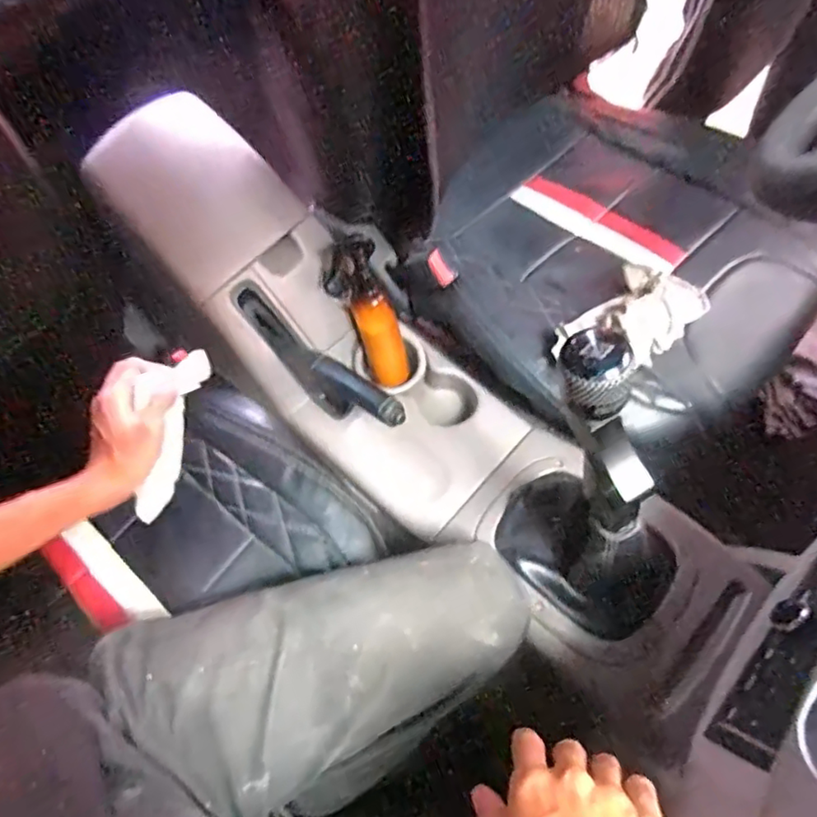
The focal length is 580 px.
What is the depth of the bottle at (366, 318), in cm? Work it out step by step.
Edges: (341, 236), (390, 389)
True span ≈ 19.7 cm
Apparent span = √((390 - 341)² + (389 - 236)²) = 161 px
Distance = focal length · true span / apparent span = 580 · 19.7 / 161 = 71.0 cm
